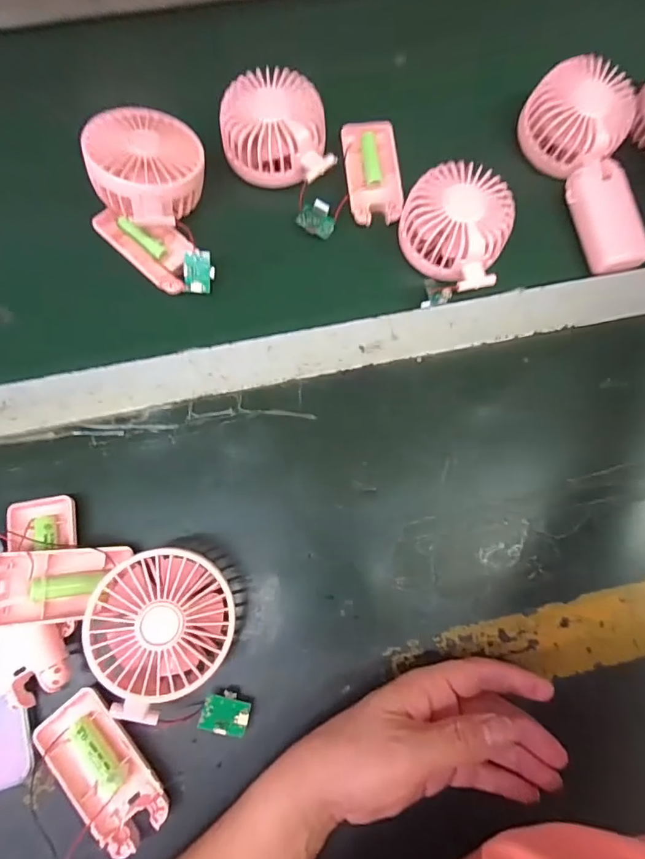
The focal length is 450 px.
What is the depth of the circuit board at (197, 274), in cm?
36.8
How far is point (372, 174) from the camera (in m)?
0.395
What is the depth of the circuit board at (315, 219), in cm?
38.7
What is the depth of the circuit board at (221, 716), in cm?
29.9
